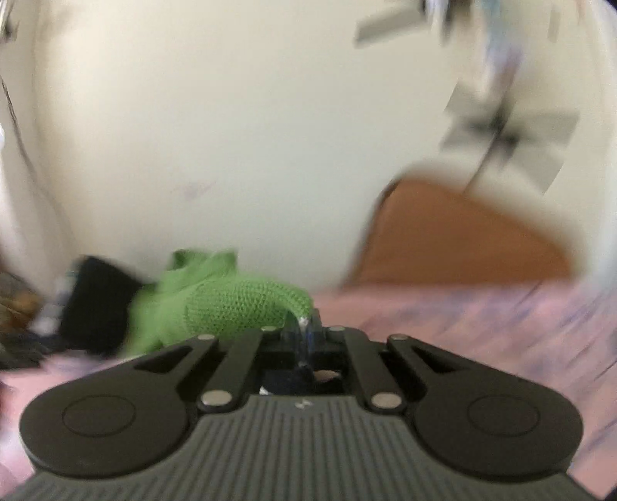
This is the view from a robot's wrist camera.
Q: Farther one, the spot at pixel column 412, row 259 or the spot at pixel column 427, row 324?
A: The spot at pixel column 412, row 259, I'd say.
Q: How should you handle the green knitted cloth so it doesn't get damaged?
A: Hold it firmly but gently and move it slowly so the knit doesn't snag or stretch.
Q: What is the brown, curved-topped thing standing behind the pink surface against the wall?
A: It looks like the headboard of a bed.
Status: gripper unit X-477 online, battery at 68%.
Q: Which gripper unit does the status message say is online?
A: Unit X-477
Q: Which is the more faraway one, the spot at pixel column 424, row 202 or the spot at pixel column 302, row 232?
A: I'd go with the spot at pixel column 302, row 232.
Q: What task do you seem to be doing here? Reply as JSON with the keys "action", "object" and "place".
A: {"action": "picking up or moving", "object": "green cloth", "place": "over a bed"}
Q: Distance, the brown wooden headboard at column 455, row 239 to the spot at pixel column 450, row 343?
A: Best guess: 7.4 inches.
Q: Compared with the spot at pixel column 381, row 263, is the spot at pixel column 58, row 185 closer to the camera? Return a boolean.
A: False
